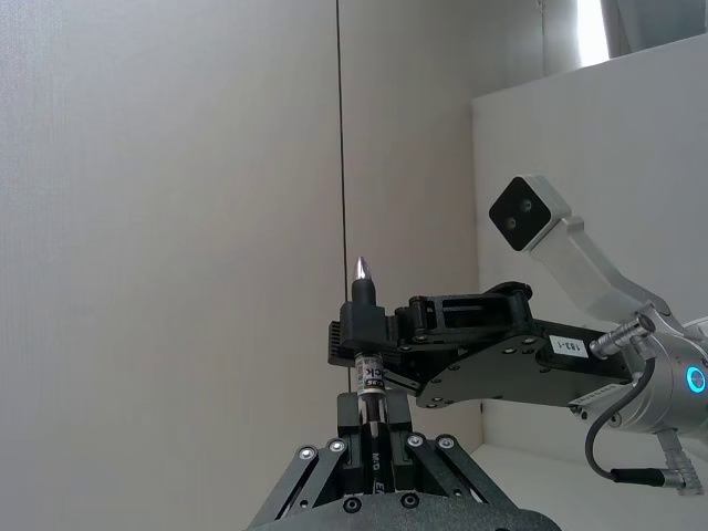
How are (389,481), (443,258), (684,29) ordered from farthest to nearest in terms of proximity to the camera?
(684,29) → (443,258) → (389,481)

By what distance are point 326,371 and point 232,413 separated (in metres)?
0.14

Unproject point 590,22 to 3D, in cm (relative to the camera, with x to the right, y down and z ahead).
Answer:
(62.0, -62.8, 114.5)

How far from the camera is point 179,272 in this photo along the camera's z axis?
1.263ft

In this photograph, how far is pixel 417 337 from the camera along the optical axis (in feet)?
0.59

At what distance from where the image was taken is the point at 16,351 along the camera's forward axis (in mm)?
288

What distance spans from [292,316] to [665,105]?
0.65 metres

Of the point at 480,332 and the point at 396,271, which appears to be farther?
the point at 396,271

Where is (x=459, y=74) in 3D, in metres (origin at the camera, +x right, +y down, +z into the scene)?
(0.201, -0.360, 0.845)

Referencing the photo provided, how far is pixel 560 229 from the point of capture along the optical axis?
0.28 m

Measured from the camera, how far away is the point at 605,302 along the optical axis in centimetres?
27.4

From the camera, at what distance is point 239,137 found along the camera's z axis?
1.458ft

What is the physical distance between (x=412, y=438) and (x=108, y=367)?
276mm

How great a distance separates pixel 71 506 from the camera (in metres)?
0.31

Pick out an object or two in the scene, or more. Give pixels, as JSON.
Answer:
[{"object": "pen", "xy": [367, 372]}]

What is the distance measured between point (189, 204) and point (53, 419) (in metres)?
0.20

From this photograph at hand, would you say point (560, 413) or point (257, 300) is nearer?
point (257, 300)

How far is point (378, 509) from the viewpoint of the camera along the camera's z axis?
0.381 feet
